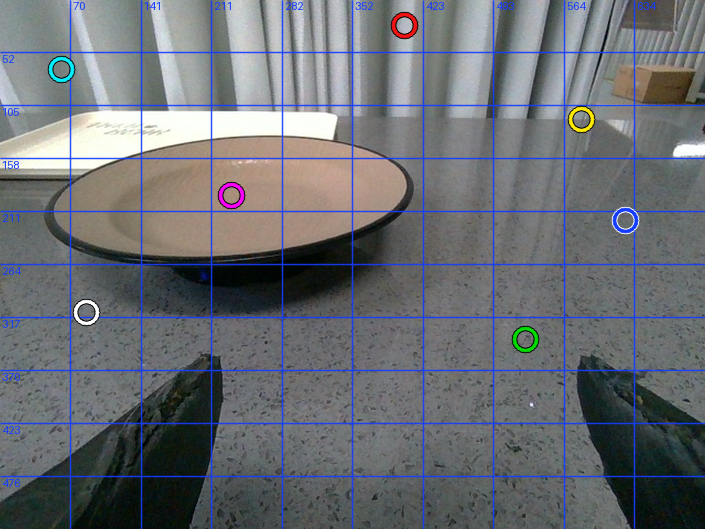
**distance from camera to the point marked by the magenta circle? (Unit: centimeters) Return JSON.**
{"estimate_cm": 34.2}

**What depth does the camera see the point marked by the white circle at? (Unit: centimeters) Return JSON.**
{"estimate_cm": 24.5}

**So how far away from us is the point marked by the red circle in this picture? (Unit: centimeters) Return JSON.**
{"estimate_cm": 64.1}

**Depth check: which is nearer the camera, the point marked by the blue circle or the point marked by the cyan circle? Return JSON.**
{"estimate": "point marked by the blue circle"}

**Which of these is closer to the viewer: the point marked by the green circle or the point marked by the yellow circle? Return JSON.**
{"estimate": "point marked by the green circle"}

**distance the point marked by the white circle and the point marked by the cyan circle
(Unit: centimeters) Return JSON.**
{"estimate_cm": 70.9}

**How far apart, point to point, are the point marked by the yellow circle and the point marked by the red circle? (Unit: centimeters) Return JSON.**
{"estimate_cm": 31.0}

